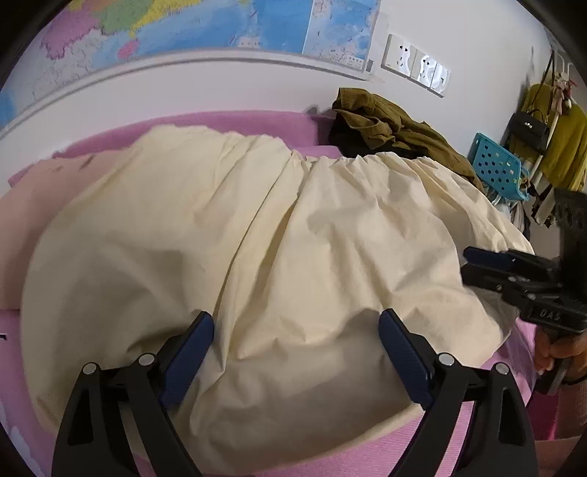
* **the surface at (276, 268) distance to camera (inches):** 4.9
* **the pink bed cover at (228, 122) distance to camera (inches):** 11.9
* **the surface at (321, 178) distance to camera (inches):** 7.4
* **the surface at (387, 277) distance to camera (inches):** 5.2
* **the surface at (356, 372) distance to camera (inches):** 3.9
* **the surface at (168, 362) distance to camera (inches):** 2.6
